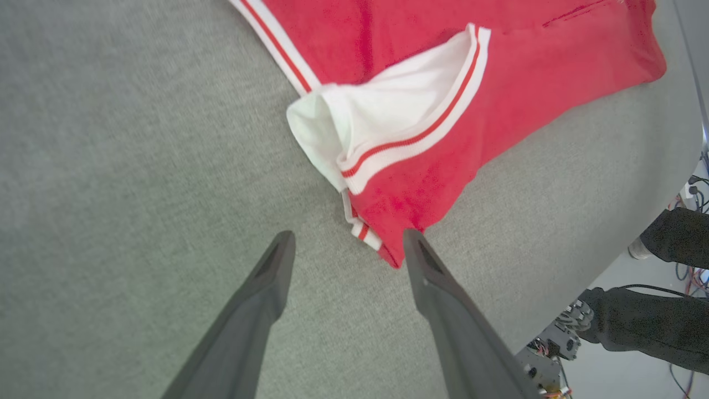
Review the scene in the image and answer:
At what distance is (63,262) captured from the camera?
120 mm

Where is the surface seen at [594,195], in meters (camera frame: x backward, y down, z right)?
(-0.266, -0.016, 0.241)

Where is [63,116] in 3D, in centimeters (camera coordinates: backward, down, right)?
(-12.1, -4.5, -13.8)

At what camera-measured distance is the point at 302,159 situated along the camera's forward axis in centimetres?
15.6

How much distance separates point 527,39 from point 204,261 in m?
0.278

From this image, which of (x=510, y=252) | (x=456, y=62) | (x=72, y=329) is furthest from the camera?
(x=510, y=252)

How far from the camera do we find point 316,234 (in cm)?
16.0

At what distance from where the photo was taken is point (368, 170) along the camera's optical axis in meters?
0.135

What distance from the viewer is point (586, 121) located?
253 mm

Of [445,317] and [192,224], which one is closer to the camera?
[445,317]

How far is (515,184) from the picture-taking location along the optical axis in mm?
217

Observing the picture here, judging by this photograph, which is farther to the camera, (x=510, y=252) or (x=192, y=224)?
(x=510, y=252)

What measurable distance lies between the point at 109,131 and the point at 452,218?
0.676 feet

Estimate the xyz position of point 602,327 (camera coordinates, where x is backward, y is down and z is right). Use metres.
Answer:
(-0.559, 0.249, 0.531)

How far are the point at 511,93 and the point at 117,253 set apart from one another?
0.892 ft

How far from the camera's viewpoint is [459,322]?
0.067 m

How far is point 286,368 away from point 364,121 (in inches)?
5.75

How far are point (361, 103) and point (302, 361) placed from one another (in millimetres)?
149

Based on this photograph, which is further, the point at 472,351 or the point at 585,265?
the point at 585,265

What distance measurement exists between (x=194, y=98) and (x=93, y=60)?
0.161 ft

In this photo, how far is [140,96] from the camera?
0.430 ft

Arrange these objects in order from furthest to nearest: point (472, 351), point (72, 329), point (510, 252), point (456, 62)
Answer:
point (510, 252) → point (456, 62) → point (72, 329) → point (472, 351)

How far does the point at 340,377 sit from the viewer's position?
172 mm
